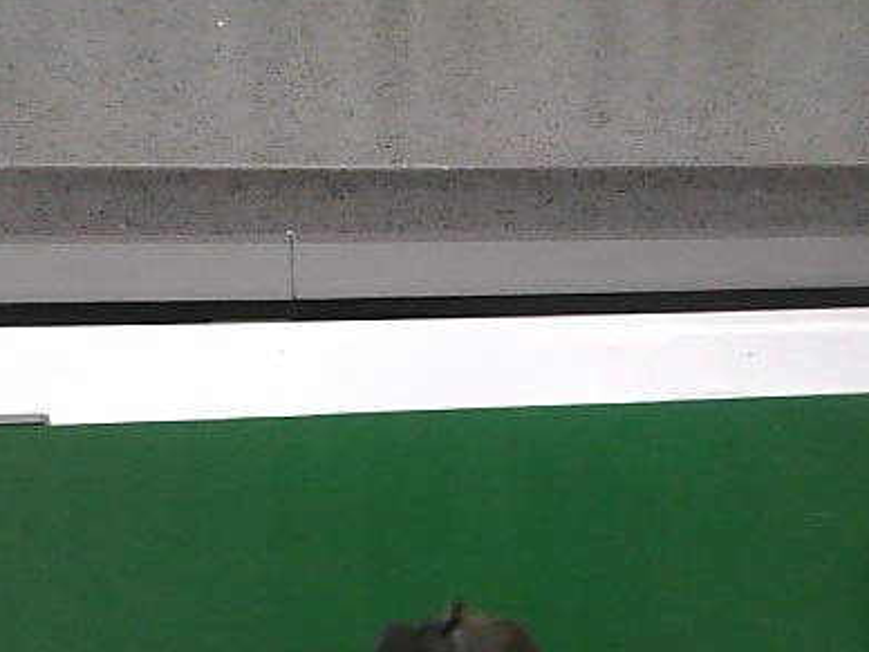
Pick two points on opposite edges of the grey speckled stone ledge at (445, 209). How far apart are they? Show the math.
Physical size ≈ 3.5 cm
Opposite edges: (445, 168), (445, 233)
Apparent size = 233 - 168 = 65 px
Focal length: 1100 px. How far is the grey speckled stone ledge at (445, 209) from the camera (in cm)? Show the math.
Depth = focal length · physical size / apparent size = 1100 · 3.5 / 65 = 59.2 cm
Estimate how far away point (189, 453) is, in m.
0.425
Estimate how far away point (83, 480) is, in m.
0.411
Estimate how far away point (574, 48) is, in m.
0.681
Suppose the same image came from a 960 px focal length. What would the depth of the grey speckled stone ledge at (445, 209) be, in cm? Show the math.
Depth = focal length · physical size / apparent size = 960 · 3.5 / 65 = 51.7 cm
